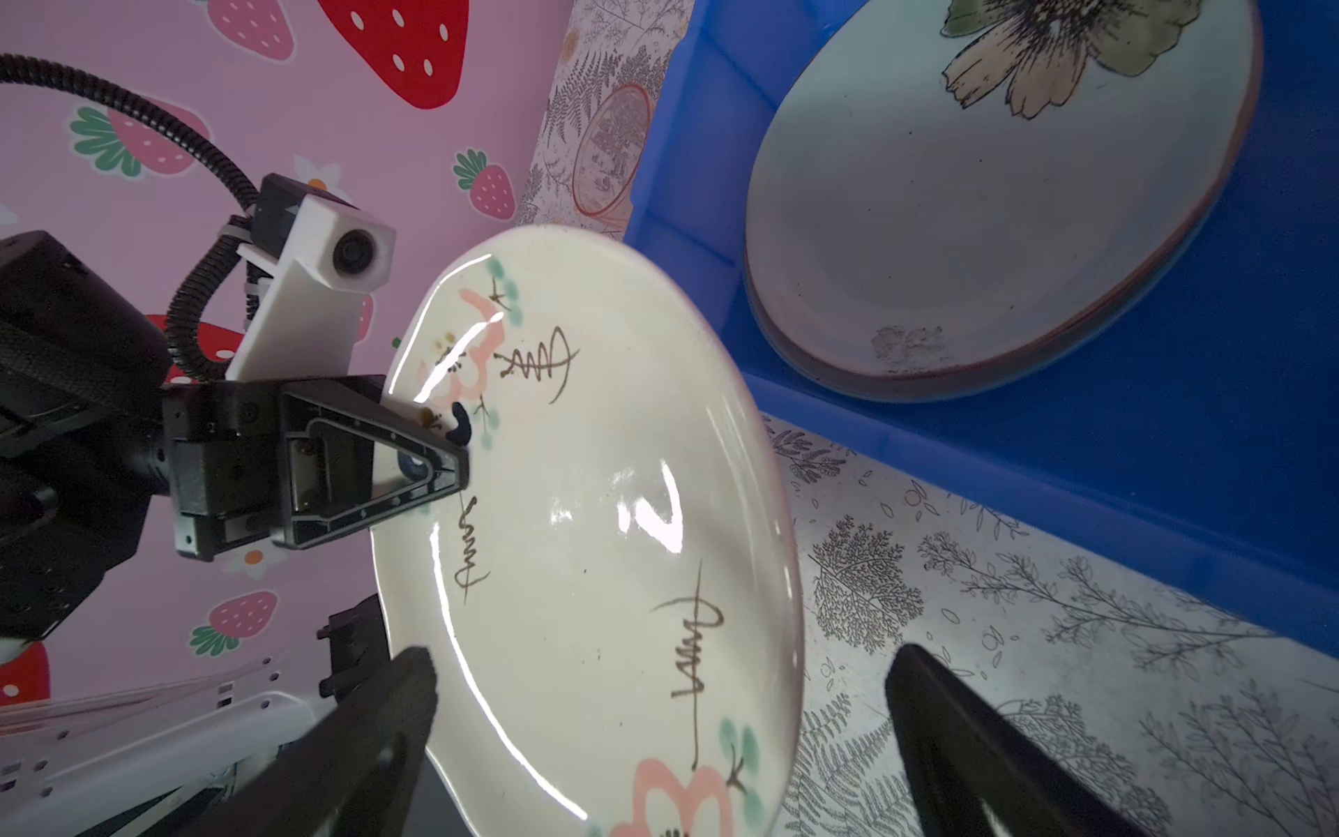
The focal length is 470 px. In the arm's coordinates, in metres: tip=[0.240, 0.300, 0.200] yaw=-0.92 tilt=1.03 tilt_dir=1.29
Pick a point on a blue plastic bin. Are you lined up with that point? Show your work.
Blue plastic bin: at (1160, 448)
Where the gripper would land if lowered straight down: (742, 655)
Gap right in the picture: about 0.086 m
Gap up in the picture: about 0.057 m
Picture right, in the arm's axes = (cos(yaw), sin(yaw)) = (cos(-0.92), sin(-0.92)) = (0.606, -0.796)
Picture up, in the arm's axes = (-sin(yaw), cos(yaw)) = (0.796, 0.606)
Move = gap right * picture right + gap up * picture up = 0.086 * (0.606, -0.796) + 0.057 * (0.796, 0.606) = (0.097, -0.034) m
New position = tip + move = (0.240, 0.300) + (0.097, -0.034) = (0.337, 0.266) m
Length of the move = sqrt(0.097^2 + (-0.034)^2) = 0.103 m
Lined up (within 0.02 m)? 0.103 >= 0.02, so no
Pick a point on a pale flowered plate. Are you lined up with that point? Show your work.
Pale flowered plate: at (593, 588)
Where the gripper would land if lowered straight down: (742, 655)
Gap right in the picture: about -0.060 m
Gap up in the picture: about 0.013 m
Picture right, in the arm's axes = (cos(yaw), sin(yaw)) = (cos(-0.92), sin(-0.92)) = (0.606, -0.796)
Picture up, in the arm's axes = (-sin(yaw), cos(yaw)) = (0.796, 0.606)
Move = gap right * picture right + gap up * picture up = -0.060 * (0.606, -0.796) + 0.013 * (0.796, 0.606) = (-0.026, 0.056) m
New position = tip + move = (0.240, 0.300) + (-0.026, 0.056) = (0.214, 0.356) m
Length of the move = sqrt((-0.026)^2 + 0.056^2) = 0.062 m
Lined up (within 0.02 m)? 0.062 >= 0.02, so no
